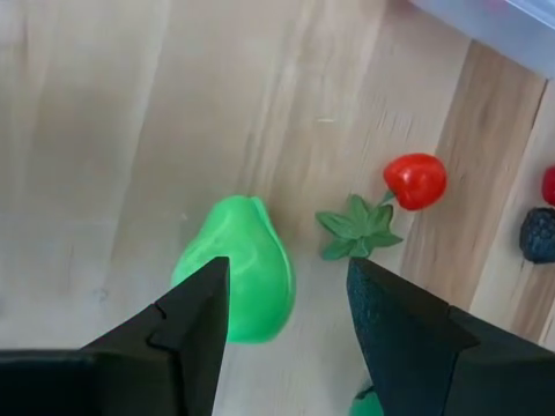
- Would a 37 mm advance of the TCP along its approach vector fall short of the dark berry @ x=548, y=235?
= yes
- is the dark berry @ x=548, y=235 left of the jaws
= no
